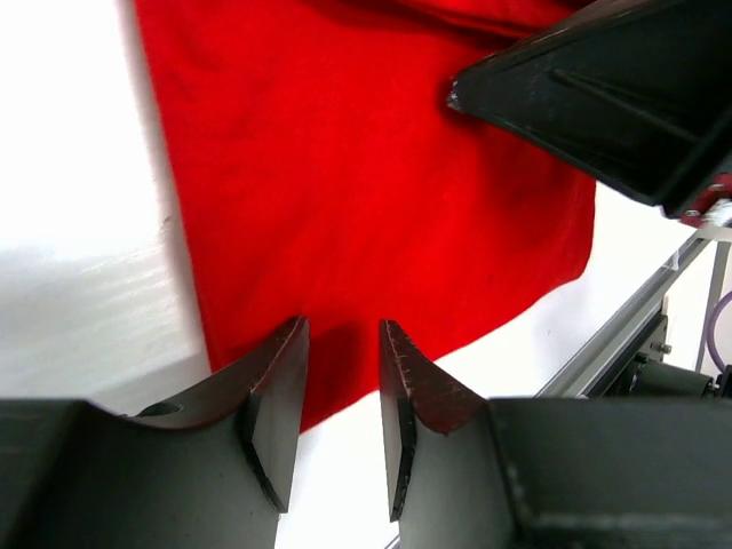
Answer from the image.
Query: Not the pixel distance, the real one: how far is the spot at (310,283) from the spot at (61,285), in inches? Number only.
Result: 2.9
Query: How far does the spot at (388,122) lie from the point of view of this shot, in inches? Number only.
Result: 6.5
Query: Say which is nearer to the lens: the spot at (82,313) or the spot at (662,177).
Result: spot at (82,313)
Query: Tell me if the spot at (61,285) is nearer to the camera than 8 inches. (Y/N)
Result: Y.
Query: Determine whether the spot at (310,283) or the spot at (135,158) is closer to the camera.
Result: spot at (135,158)
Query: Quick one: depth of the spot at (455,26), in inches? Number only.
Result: 6.8
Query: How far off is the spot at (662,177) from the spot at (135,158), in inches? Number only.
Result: 6.5
